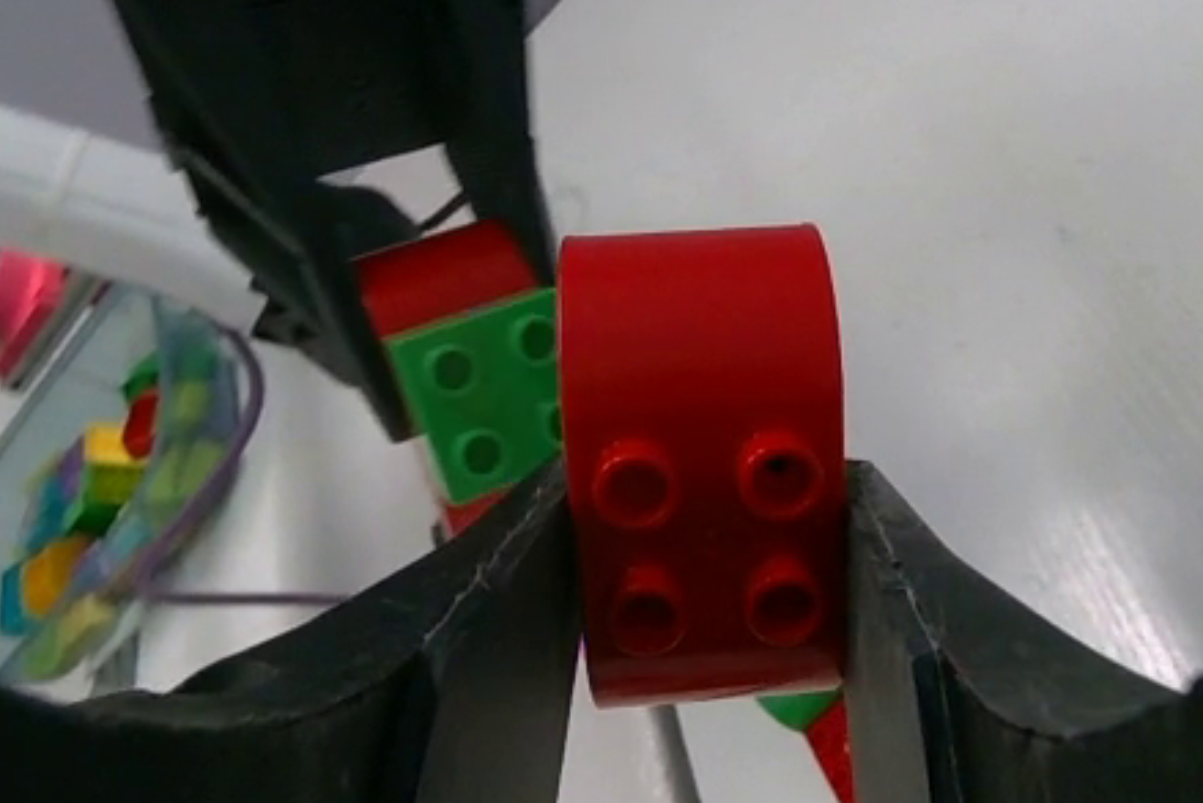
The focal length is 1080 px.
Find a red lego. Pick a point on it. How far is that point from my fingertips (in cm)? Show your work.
Where the fingertips would meet: pixel (714, 478), depth ≈ 14.9 cm
Red lego: pixel (697, 335), depth ≈ 12.6 cm
Ahead = object depth − fingertip depth = 12.6 − 14.9 = -2.3 cm
Right of the fingertips ≈ -0.1 cm
Down from the fingertips ≈ -2.0 cm
Total distance = √(ahead² + right² + down²) = √((-2.3)² + (-0.1)² + (-2.0)²) = 3.0 cm
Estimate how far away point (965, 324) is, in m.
0.414
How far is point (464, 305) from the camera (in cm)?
20.3
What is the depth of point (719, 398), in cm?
12.6
